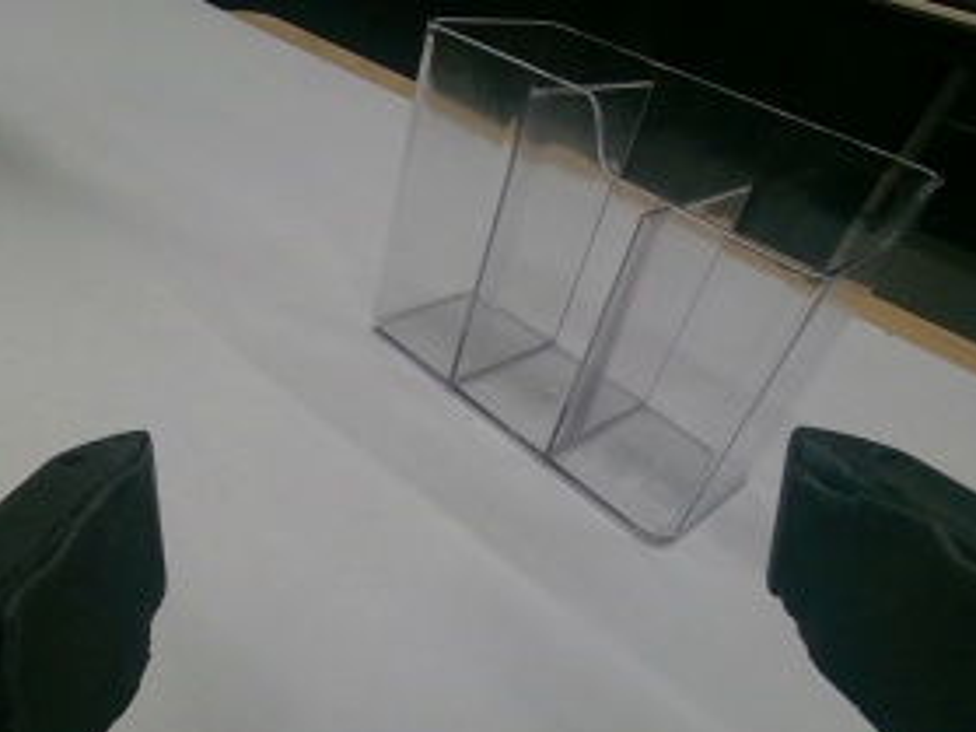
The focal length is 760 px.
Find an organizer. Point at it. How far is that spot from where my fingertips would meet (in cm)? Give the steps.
Where the fingertips would meet: at (461, 464), depth: about 11.2 cm
Organizer: at (645, 232), depth: about 17.9 cm
Forward = object depth - fingertip depth = 17.9 - 11.2 = 6.7 cm
Right of the fingertips: about 4.9 cm
Down from the fingertips: about -5.1 cm
Total distance = sqrt(forward^2 + right^2 + down^2) = sqrt(6.7^2 + 4.9^2 + (-5.1)^2) = 9.7 cm
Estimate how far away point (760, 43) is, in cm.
151.9
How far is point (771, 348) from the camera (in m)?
0.174
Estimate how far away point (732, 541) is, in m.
0.223
